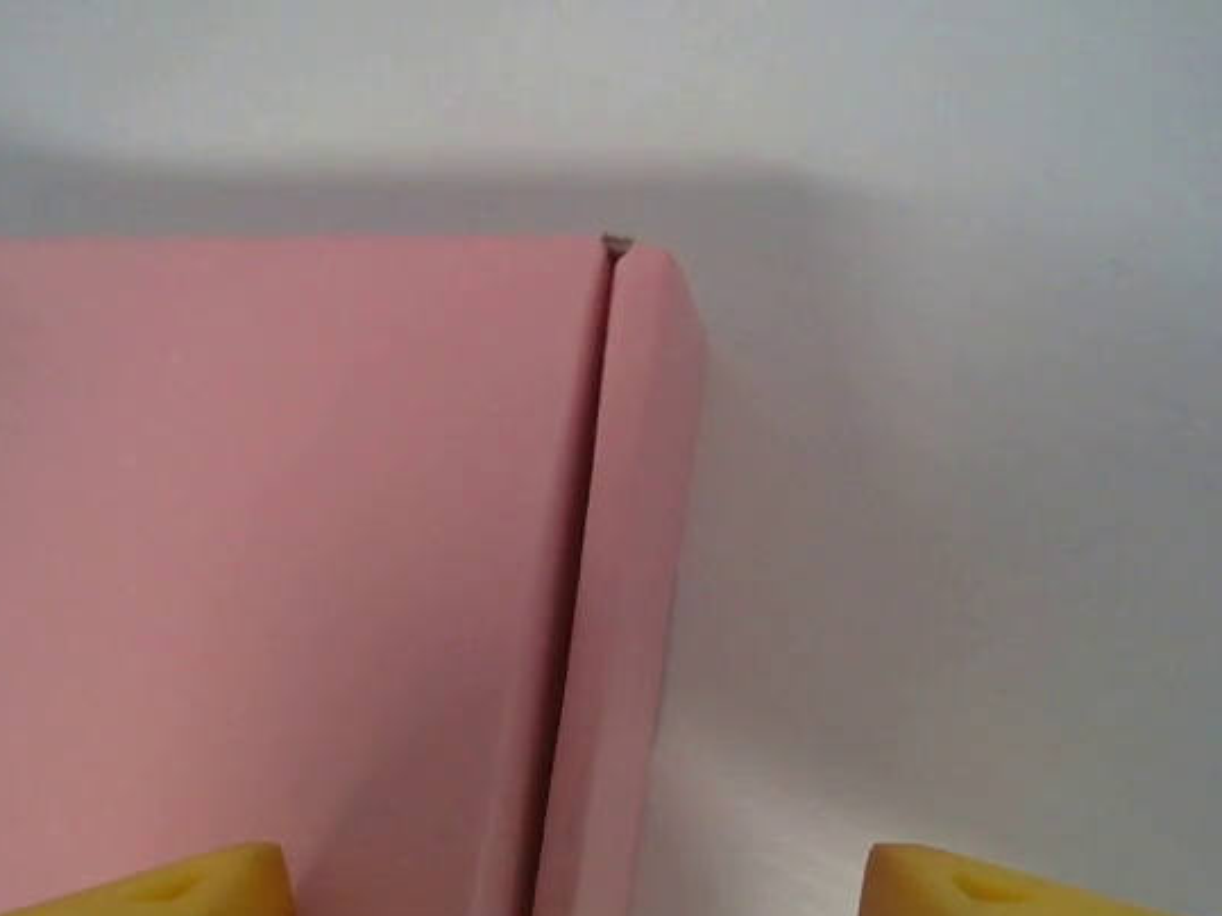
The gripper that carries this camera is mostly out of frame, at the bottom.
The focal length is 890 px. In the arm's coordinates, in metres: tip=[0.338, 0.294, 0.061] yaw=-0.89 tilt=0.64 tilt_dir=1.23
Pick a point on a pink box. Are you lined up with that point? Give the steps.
Pink box: at (277, 543)
Where the gripper would land if lowered vertically: (590, 875)
Error right in the picture ~ -0.034 m
Error up in the picture ~ 0.037 m
Picture right, in the arm's axes = (cos(yaw), sin(yaw)) = (cos(-0.89), sin(-0.89)) = (0.629, -0.777)
Picture up, in the arm's axes = (-sin(yaw), cos(yaw)) = (0.777, 0.629)
Move = error right * picture right + error up * picture up = -0.034 * (0.629, -0.777) + 0.037 * (0.777, 0.629) = (0.007, 0.050) m
New position = tip + move = (0.338, 0.294) + (0.007, 0.050) = (0.345, 0.344) m
Length of the move = sqrt(0.007**2 + 0.050**2) = 0.050 m
Lined up (within 0.02 m)? 0.050 >= 0.02, so no
